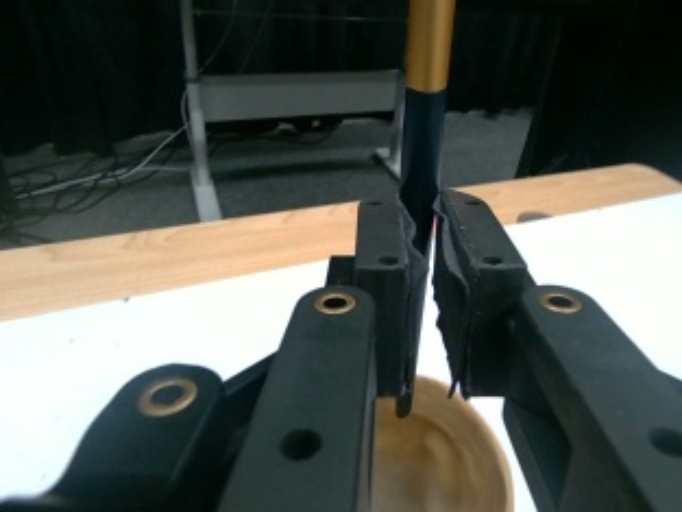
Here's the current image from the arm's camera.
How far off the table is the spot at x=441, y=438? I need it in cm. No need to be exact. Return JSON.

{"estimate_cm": 6}

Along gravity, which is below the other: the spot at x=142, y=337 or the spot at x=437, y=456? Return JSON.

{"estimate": "spot at x=142, y=337"}

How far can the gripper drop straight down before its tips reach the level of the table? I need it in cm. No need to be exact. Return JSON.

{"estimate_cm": 13}

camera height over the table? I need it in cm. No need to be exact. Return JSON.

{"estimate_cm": 20}

